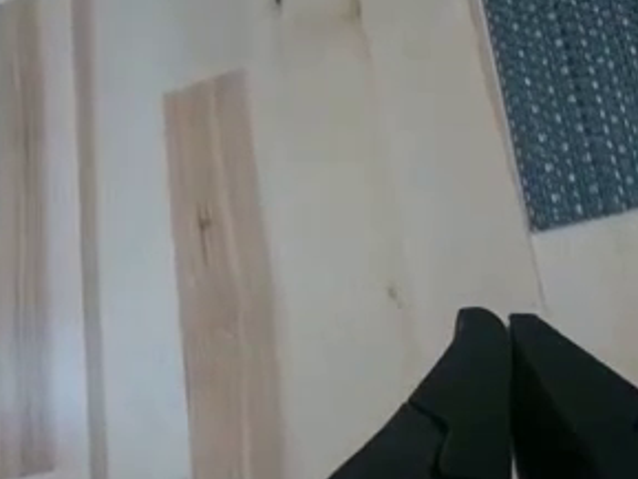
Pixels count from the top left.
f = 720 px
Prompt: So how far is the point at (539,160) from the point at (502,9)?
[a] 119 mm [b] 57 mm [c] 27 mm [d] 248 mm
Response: b

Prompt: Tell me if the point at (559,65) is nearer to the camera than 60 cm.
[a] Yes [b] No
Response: a

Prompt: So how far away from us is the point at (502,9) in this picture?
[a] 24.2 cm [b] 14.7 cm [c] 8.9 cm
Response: a

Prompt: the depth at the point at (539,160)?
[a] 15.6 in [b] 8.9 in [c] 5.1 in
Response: b

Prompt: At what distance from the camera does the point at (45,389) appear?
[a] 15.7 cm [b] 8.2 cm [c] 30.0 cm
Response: c

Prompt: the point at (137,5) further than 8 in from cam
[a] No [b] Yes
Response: b

